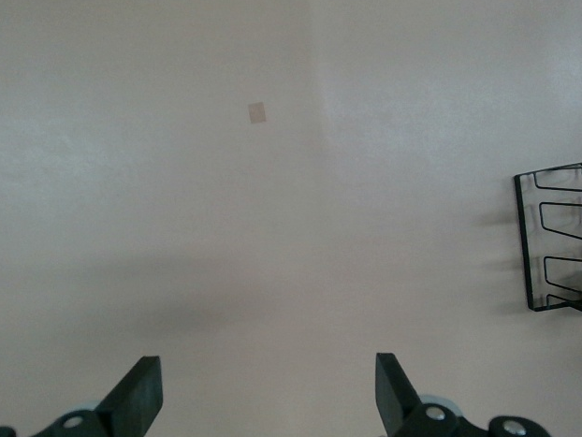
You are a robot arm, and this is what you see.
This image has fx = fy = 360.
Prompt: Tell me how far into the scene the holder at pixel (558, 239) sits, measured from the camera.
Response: About 0.578m

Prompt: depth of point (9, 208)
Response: About 0.570m

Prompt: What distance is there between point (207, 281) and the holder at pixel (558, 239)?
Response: About 0.570m

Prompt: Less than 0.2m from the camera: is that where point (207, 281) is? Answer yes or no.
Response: No

